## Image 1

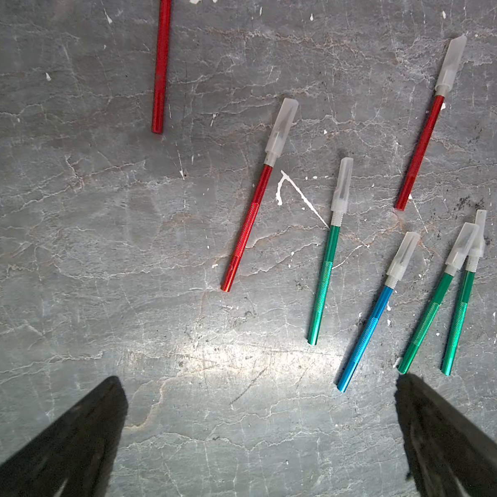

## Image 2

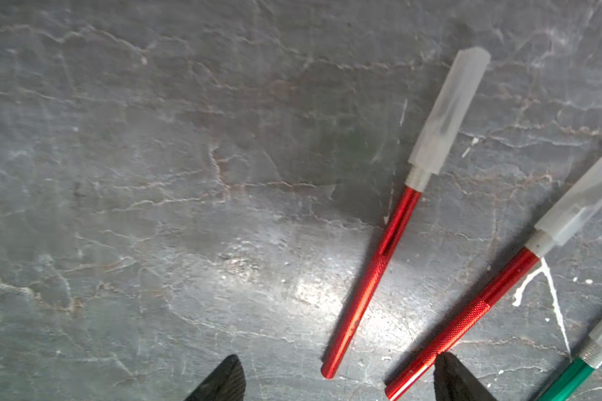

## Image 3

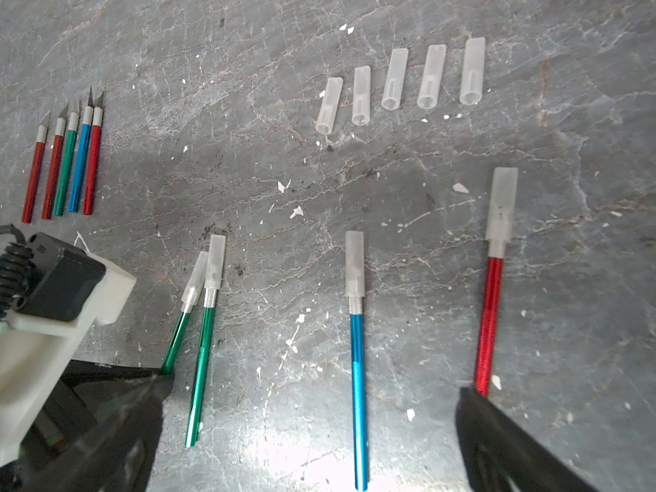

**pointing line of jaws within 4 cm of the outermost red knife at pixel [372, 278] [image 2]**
yes

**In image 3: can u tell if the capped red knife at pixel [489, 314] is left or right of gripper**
right

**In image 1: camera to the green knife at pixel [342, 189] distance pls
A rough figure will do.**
22 cm

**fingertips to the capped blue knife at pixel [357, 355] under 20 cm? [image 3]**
yes

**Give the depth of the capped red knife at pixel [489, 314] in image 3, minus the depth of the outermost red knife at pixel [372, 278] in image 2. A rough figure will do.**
5 cm

